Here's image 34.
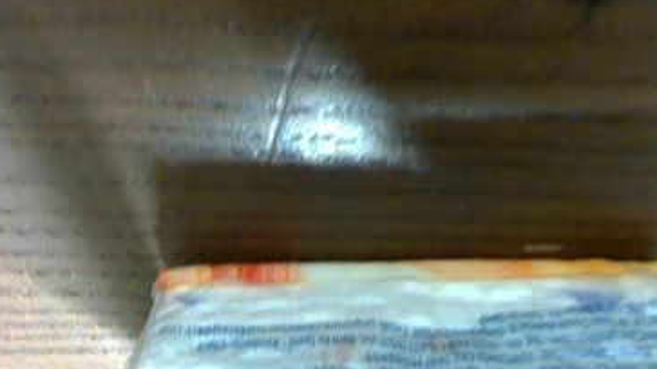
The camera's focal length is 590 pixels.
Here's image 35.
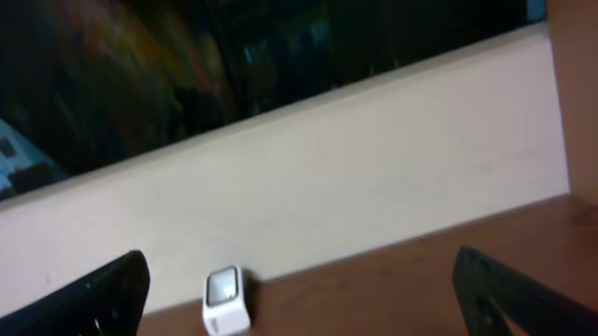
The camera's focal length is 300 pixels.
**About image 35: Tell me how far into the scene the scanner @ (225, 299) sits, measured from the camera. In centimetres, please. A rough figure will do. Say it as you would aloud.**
Sixty-two centimetres.

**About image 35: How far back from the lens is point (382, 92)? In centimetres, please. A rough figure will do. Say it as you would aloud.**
Sixty-one centimetres.

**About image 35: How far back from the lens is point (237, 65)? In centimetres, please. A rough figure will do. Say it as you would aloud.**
Sixty-three centimetres.

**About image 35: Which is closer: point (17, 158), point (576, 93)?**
Point (576, 93).

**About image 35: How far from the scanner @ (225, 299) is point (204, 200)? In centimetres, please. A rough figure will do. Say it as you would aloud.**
Twenty-one centimetres.

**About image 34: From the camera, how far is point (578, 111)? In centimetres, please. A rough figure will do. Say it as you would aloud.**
Seven centimetres.

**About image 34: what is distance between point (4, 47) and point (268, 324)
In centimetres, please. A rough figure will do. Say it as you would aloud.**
Four centimetres.

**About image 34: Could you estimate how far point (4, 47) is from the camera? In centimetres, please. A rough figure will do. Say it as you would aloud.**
Seven centimetres.

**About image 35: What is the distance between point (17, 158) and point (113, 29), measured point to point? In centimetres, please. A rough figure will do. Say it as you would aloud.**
Thirty-seven centimetres.

